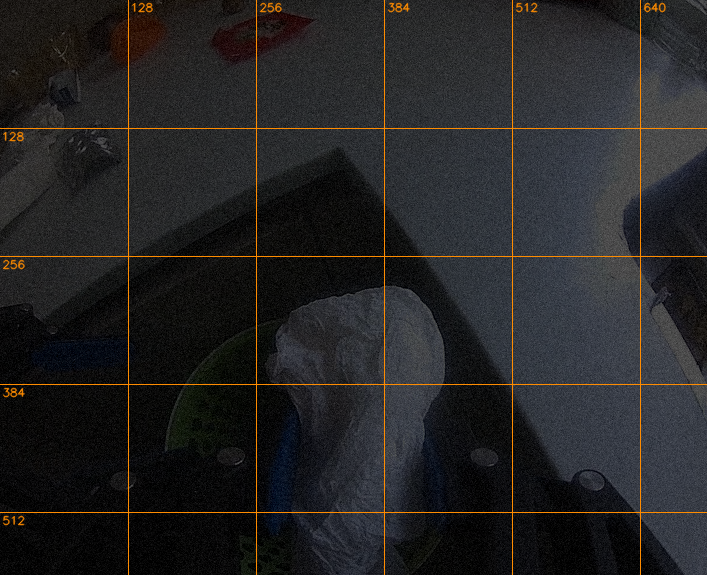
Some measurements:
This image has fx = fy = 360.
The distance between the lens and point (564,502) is 6.2 cm.
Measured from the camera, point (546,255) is 16.2 cm away.
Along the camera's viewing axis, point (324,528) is 7.5 cm out.
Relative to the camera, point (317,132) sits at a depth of 21.6 cm.
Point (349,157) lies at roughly 20.2 cm from the camera.
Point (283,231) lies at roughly 25.8 cm from the camera.
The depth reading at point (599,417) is 12.5 cm.
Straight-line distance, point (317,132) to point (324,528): 21.1 cm.
